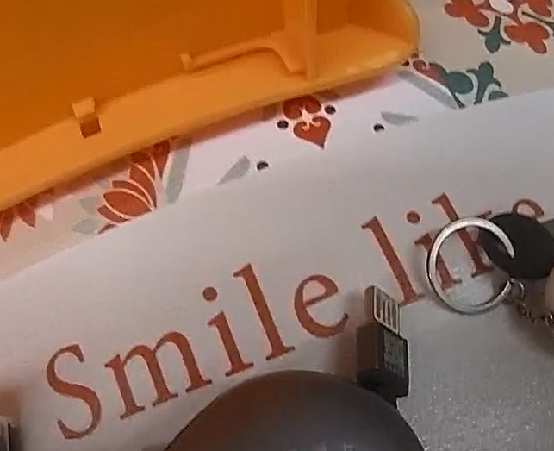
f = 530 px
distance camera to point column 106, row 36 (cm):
12.4
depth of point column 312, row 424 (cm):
9.4
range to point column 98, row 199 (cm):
14.9
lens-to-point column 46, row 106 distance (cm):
13.5
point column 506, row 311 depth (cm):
12.9
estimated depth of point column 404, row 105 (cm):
15.9
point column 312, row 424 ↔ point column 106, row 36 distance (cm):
10.4
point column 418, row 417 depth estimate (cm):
11.8
